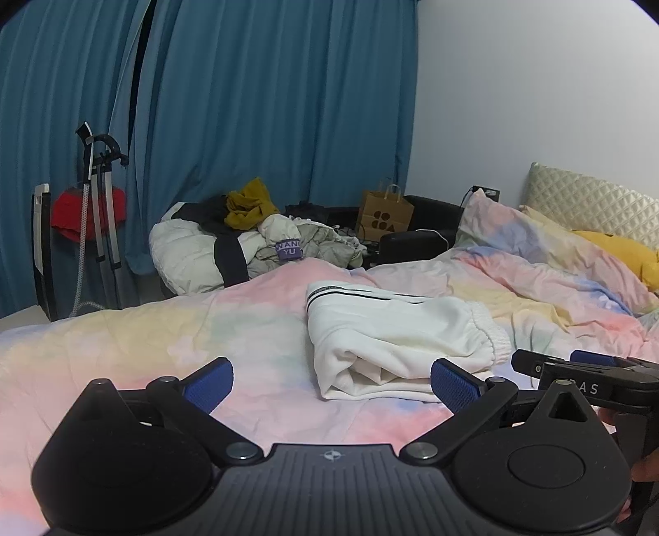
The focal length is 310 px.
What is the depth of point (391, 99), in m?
1.876
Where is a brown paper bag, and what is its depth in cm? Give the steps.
Location: (385, 212)
Edges: (360, 207), (410, 218)
Span in pixels = √((410 − 360)² + (218 − 207)²) = 51 px
Actual span ≈ 31.7 cm
Depth = focal length × actual span ÷ span in pixels = 310 × 31.7 ÷ 51 = 192.7 cm
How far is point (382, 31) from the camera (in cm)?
162.3
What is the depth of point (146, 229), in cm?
135.9
